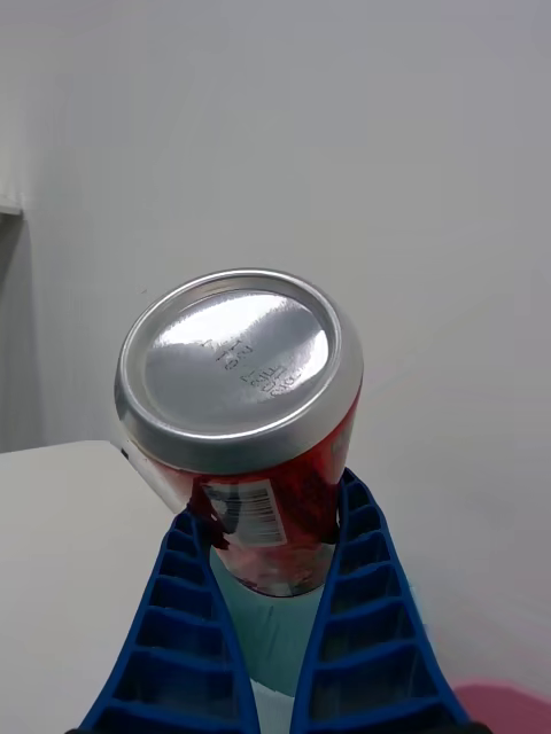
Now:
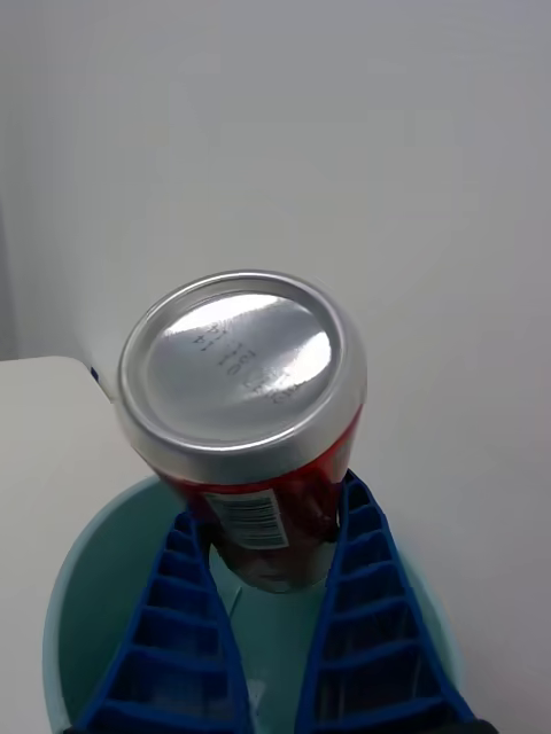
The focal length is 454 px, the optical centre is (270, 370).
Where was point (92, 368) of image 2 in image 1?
[122, 449]
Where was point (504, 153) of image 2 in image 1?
[425, 294]
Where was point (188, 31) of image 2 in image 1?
[212, 203]
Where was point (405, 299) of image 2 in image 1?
[375, 385]
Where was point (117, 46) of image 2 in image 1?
[154, 205]
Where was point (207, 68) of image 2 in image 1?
[226, 227]
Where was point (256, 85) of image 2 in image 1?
[263, 242]
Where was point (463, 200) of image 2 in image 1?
[404, 321]
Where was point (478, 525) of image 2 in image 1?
[440, 540]
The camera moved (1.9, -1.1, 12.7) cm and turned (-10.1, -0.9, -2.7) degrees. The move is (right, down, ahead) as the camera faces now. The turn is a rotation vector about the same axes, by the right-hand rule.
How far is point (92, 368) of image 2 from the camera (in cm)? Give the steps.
In image 1: (122, 449)
Lens distortion: small
Without the rotation = (122, 449) rotated by (10.1, 0.9, 2.7) degrees = (130, 361)
Disparity in x = 130 − 92 = 38 px
Pixels from centre = 130 − 270 = -140 px
Depth = (focal length × move right − pixels from centre × move ahead) / disparity = (454 × 1.9 − (-140) × 12.7) / 38 = (862.6 − (-1778)) / 38 = 2640.6 / 38 = 69.5 cm
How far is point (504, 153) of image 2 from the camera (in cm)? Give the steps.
In image 1: (425, 294)
Lens distortion: small
Without the rotation = (425, 294) rotated by (10.1, 0.9, 2.7) degrees = (446, 216)
Disparity in y = 216 − 153 = 63 px
Pixels from centre = 216 − 370 = -154 px
Depth = (focal length × move down − pixels from centre × move ahead) / disparity = (454 × (-1.1) − (-154) × 12.7) / 63 = (-499.4 − (-1955.8)) / 63 = 1456.4 / 63 = 23.1 cm
